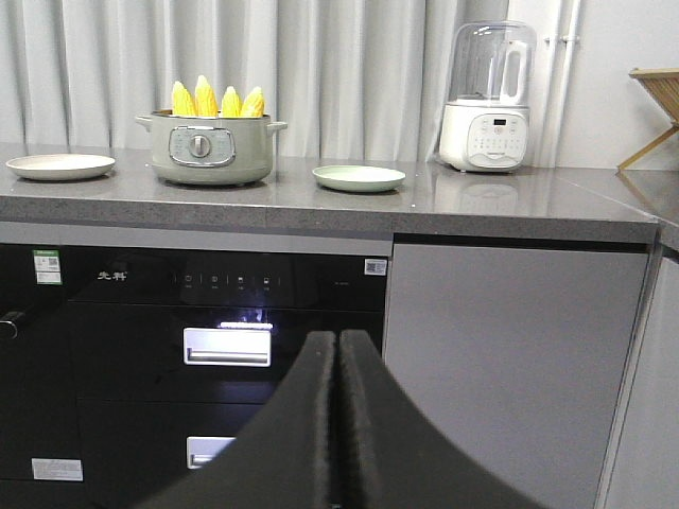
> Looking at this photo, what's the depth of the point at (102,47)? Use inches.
The point at (102,47) sits about 57.6 in away.
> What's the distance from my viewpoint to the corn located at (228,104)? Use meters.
Roughly 1.142 m from the viewpoint.
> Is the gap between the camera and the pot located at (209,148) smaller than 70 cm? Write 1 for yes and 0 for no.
0
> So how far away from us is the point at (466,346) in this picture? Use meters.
Looks like 1.007 m.
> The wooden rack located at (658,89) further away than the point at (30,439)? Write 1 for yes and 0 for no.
1
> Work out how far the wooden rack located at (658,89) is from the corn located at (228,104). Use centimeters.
Just about 109.7 cm.
